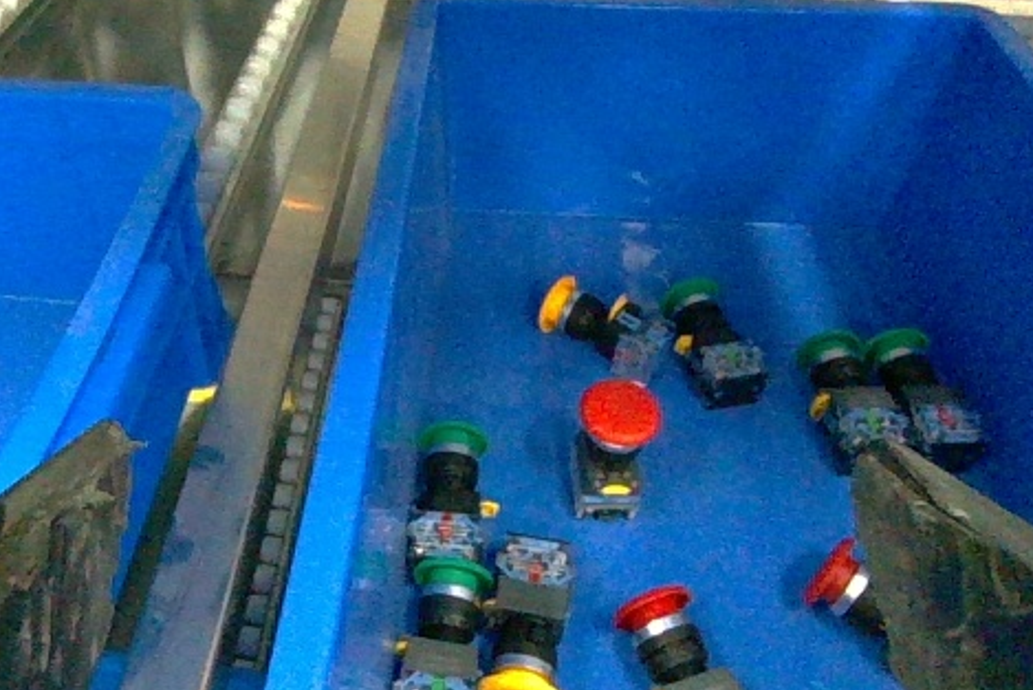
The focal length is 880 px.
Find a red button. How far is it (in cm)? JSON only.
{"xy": [617, 413], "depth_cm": 44.8}
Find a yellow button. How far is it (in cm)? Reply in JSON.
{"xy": [523, 688], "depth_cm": 36.3}
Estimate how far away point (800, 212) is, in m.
0.63
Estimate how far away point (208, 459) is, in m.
0.41
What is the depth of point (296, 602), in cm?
25.5
